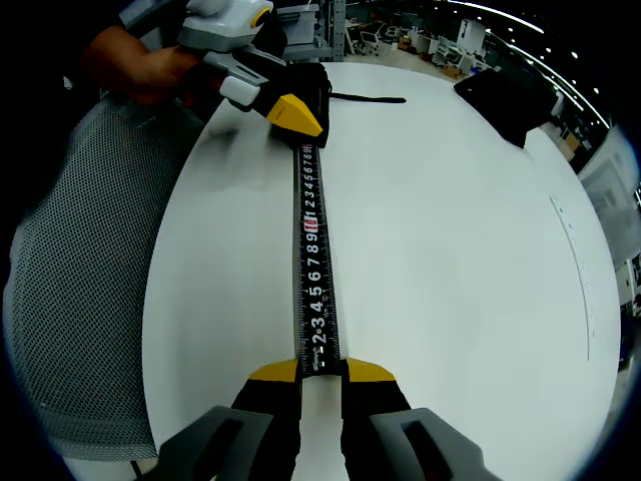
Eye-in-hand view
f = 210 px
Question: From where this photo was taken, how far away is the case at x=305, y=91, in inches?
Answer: I'd say 6.4 in.

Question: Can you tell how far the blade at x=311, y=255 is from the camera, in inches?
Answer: About 5.6 in from the camera.

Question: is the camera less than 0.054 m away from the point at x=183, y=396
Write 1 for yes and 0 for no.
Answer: 0

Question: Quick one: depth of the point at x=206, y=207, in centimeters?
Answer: Somewhere near 17.5 cm.

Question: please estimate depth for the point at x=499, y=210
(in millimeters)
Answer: 166 mm.

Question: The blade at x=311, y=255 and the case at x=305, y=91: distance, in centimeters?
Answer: About 16.1 cm.

